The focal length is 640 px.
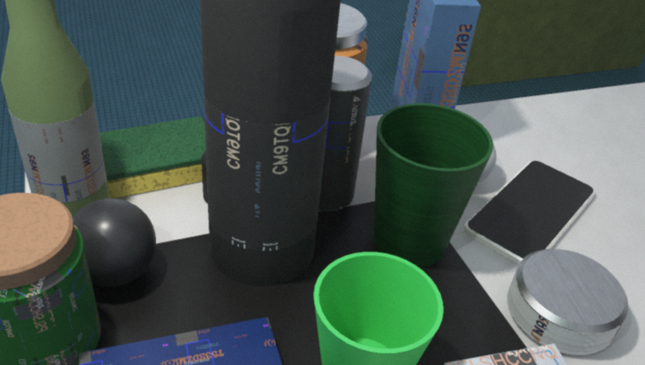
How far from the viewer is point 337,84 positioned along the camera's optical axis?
50.0 cm

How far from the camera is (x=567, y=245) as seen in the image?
578 mm

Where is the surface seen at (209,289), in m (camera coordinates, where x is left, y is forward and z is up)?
(0.088, 0.501, -0.084)

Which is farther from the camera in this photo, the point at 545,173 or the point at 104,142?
the point at 545,173

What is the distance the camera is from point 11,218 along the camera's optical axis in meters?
0.39

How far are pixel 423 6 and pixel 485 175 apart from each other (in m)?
0.17

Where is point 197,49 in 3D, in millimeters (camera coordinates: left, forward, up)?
(438, 2233, 466)

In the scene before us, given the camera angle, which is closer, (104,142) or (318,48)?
(318,48)

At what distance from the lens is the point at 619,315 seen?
472mm

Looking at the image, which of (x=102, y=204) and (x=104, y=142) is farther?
(x=104, y=142)

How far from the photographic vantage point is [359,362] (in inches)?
15.22

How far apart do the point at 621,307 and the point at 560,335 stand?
53mm

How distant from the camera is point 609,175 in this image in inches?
26.27

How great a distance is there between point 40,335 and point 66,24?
7.040ft

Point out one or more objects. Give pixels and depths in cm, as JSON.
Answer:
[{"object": "box", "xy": [435, 47], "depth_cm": 58.0}, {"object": "cup", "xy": [420, 191], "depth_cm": 47.4}, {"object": "sponge", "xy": [153, 156], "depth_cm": 58.3}, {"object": "ball", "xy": [115, 241], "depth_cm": 45.5}]

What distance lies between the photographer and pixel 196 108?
6.378 feet

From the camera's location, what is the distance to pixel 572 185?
635 mm

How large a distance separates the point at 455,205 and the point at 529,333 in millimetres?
112
